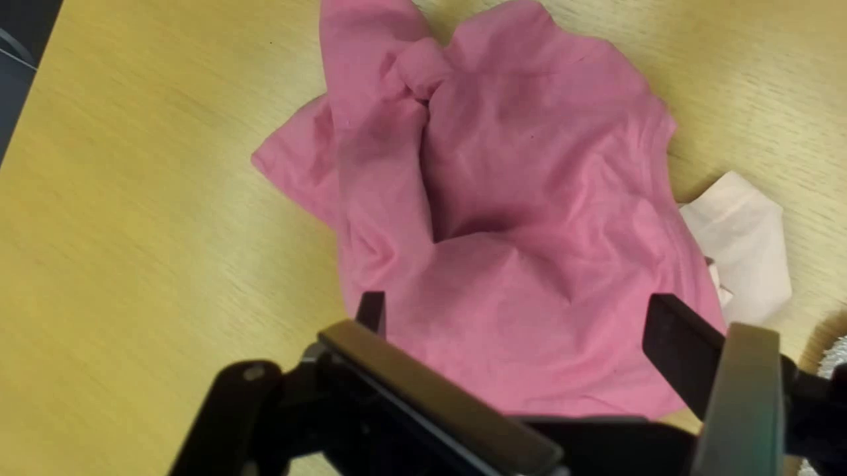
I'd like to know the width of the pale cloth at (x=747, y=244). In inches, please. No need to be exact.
2 inches
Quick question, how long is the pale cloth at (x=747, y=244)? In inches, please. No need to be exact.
3 inches
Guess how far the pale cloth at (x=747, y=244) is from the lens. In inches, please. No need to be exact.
11 inches
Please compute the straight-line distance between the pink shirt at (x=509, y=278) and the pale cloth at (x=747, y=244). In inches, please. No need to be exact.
6 inches
